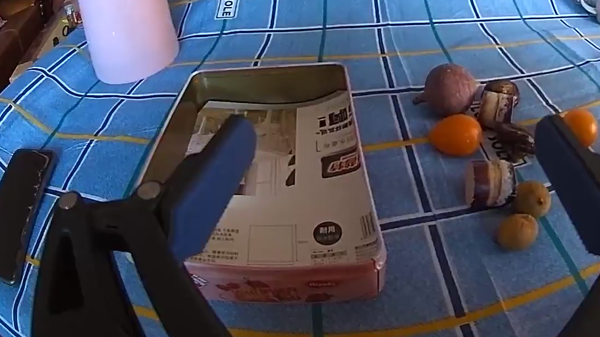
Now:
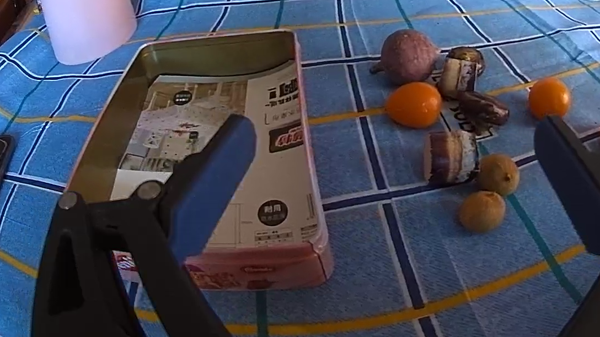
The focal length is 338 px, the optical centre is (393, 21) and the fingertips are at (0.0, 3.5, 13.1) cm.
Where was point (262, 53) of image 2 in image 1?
[311, 83]
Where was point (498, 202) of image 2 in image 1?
[532, 223]
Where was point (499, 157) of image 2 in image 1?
[534, 183]
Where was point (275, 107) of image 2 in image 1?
[325, 135]
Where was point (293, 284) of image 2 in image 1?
[348, 297]
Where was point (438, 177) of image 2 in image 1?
[479, 201]
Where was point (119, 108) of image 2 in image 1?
[171, 131]
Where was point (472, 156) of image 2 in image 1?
[510, 182]
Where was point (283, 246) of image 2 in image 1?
[342, 263]
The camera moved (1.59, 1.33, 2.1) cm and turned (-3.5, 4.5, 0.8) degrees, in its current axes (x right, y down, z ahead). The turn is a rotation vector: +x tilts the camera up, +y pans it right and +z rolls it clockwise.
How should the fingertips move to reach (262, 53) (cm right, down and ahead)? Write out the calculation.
Same point in image 1: (311, 83)
Lens distortion: too large to triangulate
Estimated depth ≈ 28.2 cm
Right of the camera ≈ -11.6 cm
Down from the camera ≈ 2.8 cm
From the fingertips = (right, down, depth) − fingertips = (-11.6, 2.8, 28.2) − (0.0, 3.5, 13.1) = (-11.6, -0.7, 15.1) cm
Would closing now pinch that exact spot? no
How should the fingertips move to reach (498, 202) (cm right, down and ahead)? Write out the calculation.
Same point in image 1: (532, 223)
Lens distortion: too large to triangulate
Estimated depth ≈ 16.5 cm
Right of the camera ≈ 5.9 cm
Down from the camera ≈ 10.2 cm
From the fingertips = (right, down, depth) − fingertips = (5.9, 10.2, 16.5) − (0.0, 3.5, 13.1) = (5.9, 6.7, 3.4) cm
Would closing now pinch that exact spot? no
